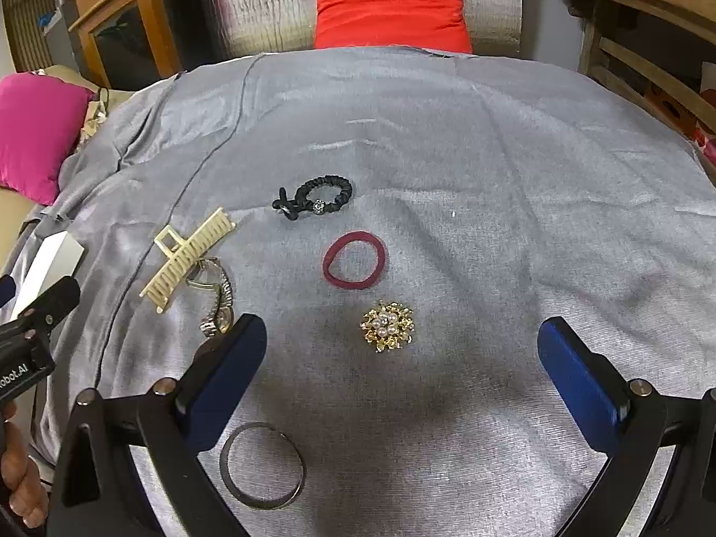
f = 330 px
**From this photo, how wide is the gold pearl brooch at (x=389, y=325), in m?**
roughly 0.035 meters

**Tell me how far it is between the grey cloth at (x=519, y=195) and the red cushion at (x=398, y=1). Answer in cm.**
roughly 67.7 centimeters

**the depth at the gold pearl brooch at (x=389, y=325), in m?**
roughly 0.214 meters

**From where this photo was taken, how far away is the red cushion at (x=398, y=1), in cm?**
roughly 70.1 centimeters

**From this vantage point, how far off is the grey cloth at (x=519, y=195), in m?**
roughly 0.307 meters

